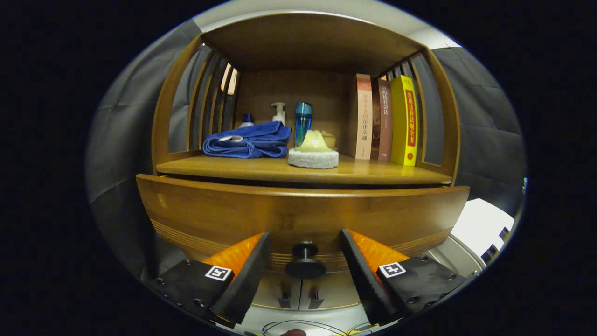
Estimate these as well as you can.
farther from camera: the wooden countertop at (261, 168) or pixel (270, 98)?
pixel (270, 98)
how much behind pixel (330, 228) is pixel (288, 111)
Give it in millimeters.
362
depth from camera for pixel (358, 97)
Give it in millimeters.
338
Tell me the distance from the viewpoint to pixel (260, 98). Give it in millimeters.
494
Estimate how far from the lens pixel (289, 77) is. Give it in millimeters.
473
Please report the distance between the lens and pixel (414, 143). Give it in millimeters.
298
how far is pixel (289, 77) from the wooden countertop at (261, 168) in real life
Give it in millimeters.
502
